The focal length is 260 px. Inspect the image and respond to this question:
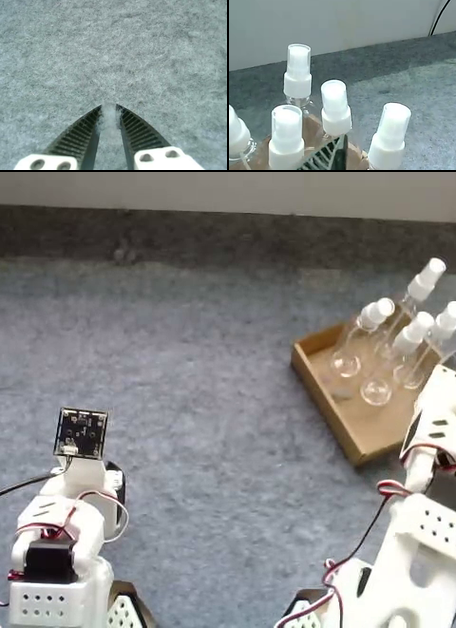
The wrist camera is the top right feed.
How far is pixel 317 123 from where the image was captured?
26.2 centimetres

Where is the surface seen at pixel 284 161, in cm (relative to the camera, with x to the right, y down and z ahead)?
(-3.6, 4.8, 16.6)

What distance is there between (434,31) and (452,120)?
0.785ft

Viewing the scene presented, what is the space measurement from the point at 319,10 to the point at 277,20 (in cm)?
6.7

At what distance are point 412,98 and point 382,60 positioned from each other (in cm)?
10.4

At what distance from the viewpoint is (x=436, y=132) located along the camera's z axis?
0.326 metres

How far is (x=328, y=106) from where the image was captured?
0.182 meters

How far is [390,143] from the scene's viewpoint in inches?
6.24

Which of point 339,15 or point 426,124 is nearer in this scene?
point 426,124

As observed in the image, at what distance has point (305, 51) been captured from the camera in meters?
0.210

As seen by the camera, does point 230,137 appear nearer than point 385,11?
Yes

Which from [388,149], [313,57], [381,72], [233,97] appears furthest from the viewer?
[313,57]

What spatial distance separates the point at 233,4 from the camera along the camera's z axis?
0.377 meters

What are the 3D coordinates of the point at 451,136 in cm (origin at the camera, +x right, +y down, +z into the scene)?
(14.0, 6.7, 31.9)

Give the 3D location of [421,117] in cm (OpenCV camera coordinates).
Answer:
(10.9, 4.6, 34.5)

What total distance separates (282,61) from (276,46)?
1.13 inches

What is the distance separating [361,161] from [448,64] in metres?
0.272

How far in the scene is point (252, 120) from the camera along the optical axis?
35.1cm

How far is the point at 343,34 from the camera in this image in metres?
0.460

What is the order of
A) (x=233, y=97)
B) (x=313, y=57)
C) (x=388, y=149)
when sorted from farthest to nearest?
(x=313, y=57) → (x=233, y=97) → (x=388, y=149)

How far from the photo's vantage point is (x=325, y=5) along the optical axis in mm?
416

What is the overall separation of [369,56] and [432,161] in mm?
227

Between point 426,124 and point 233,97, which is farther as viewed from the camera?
point 233,97
